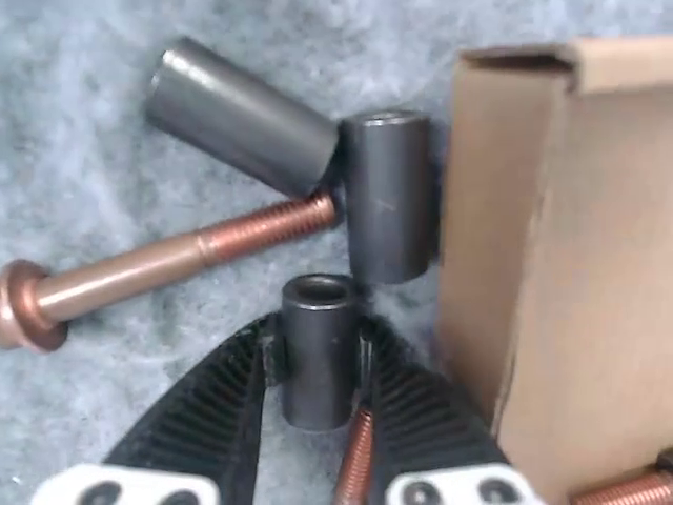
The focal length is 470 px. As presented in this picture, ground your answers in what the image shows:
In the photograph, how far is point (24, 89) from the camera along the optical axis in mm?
99

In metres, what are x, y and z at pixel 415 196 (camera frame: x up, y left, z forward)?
(0.013, -0.016, 0.107)

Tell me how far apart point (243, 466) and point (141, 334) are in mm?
52

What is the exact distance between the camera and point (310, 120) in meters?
0.101

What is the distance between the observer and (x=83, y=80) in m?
0.101

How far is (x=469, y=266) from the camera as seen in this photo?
10.9 cm

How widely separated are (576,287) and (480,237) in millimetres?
38

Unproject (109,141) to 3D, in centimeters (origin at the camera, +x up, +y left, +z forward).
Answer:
(2.5, 5.2, 10.5)

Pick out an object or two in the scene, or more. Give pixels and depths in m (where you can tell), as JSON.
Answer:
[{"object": "tilted sleeve", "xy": [240, 117], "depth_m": 0.098}, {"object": "copper bolt shaft", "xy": [357, 467], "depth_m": 0.132}, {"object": "loose bolt", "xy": [169, 264], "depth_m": 0.112}, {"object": "dark sleeve", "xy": [318, 317], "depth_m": 0.105}, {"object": "cardboard box", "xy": [557, 264]}]

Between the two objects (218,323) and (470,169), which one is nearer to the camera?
(470,169)

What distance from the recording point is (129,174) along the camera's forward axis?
0.108 metres

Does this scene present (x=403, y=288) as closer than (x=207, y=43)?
No

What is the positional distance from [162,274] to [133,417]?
1.81 inches

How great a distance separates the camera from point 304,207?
4.46 inches

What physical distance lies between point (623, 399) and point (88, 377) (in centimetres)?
14.9

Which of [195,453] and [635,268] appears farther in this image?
[635,268]

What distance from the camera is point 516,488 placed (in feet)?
0.244

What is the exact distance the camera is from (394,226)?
4.25 inches
